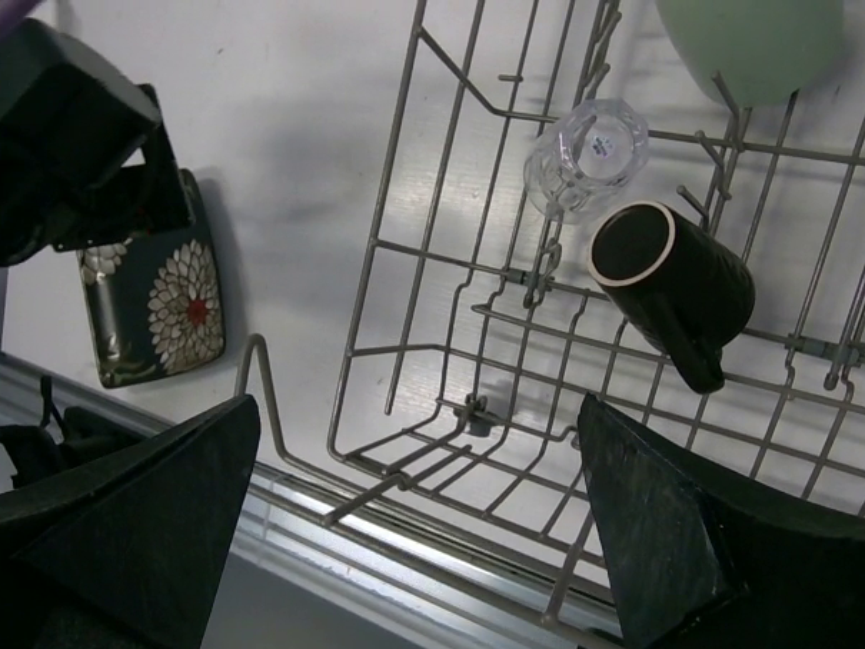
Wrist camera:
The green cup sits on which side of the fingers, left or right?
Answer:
right
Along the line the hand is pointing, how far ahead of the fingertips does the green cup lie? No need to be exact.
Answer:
roughly 8 inches
